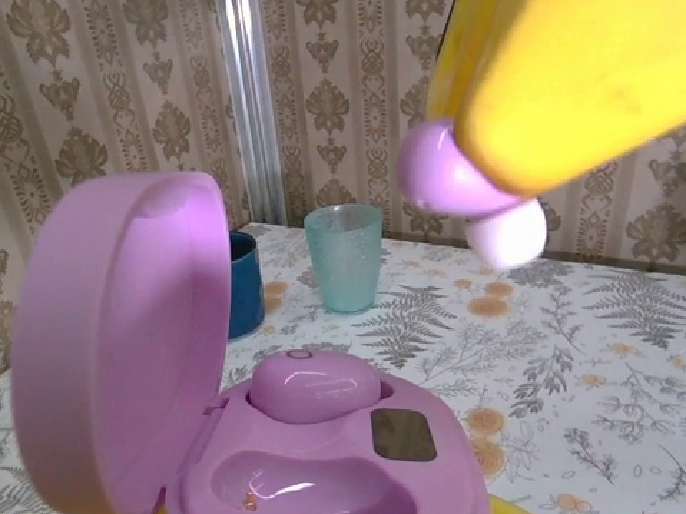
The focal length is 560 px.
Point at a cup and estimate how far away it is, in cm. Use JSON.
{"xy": [344, 234], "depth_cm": 52.4}
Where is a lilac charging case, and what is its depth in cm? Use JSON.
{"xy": [318, 486], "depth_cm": 7.2}
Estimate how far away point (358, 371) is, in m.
0.089
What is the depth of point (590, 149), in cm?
7.0
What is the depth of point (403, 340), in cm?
53.1
